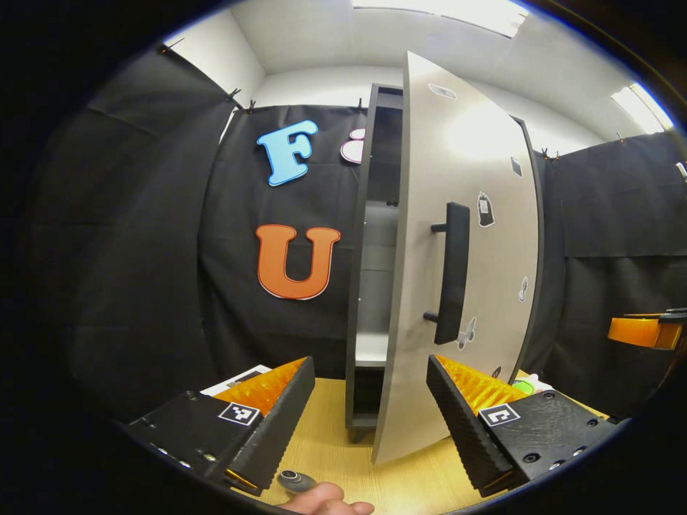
farther one between the point at (303, 355) and the tall dark cabinet near (363, 211): the point at (303, 355)
closer to viewer the point at (313, 102) vs the point at (198, 170): the point at (198, 170)
the point at (348, 238) camera depth: 79.2 centimetres
farther from lens, the point at (565, 336) or the point at (555, 190): the point at (555, 190)
